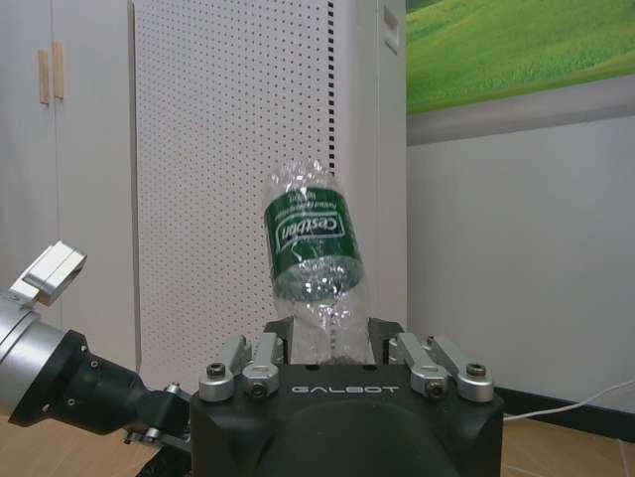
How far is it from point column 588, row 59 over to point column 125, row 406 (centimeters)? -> 106.5 centimeters.
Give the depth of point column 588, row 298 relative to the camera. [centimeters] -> 85.6 centimeters.
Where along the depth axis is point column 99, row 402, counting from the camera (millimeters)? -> 279 millimeters.
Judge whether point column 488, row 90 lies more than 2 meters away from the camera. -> No.
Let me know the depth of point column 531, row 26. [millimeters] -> 898 millimeters.
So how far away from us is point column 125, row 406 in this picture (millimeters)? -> 284 millimeters.
